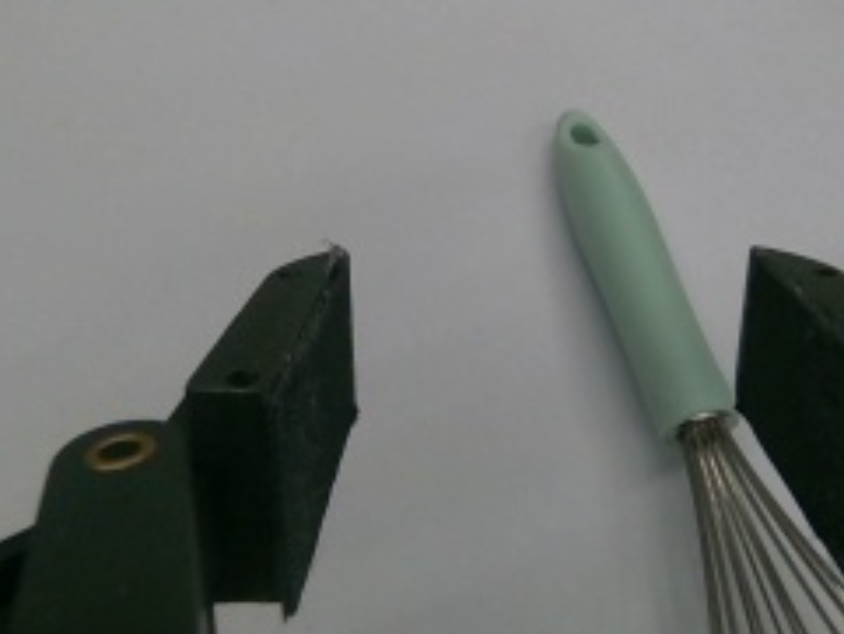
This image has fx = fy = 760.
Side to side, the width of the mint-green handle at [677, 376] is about 2.2cm.
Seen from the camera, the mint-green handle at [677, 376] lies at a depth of 19.9cm.
